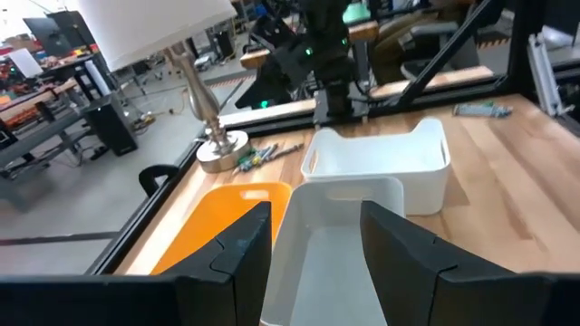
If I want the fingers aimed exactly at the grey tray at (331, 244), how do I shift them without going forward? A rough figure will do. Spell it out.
Right forty-two millimetres; down one hundred eighty-two millimetres
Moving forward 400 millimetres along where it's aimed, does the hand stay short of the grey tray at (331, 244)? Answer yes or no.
No
